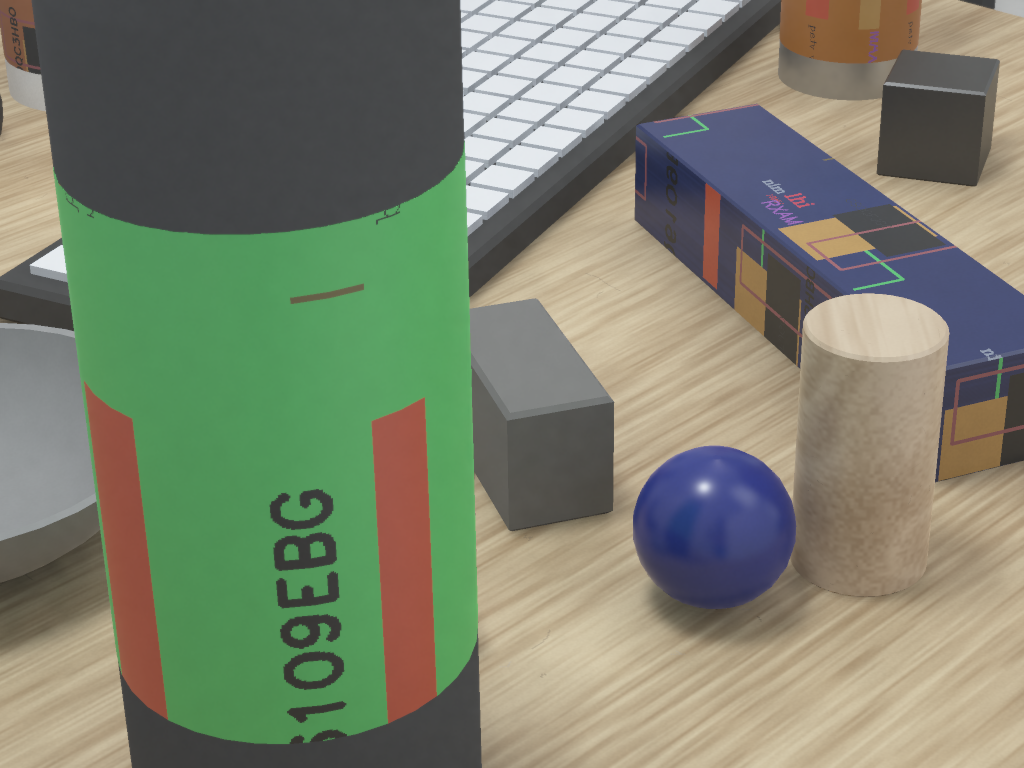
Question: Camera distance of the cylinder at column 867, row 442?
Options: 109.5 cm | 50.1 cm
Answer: 50.1 cm

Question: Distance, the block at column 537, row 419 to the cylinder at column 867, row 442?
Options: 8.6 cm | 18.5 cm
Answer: 8.6 cm

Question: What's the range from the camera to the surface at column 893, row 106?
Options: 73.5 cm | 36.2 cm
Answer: 73.5 cm

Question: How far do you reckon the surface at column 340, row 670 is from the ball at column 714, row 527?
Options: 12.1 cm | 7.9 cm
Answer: 12.1 cm

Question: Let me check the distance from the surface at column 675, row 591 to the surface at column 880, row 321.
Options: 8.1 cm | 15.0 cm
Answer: 8.1 cm

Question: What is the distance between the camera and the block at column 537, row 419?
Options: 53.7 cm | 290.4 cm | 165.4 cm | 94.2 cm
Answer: 53.7 cm

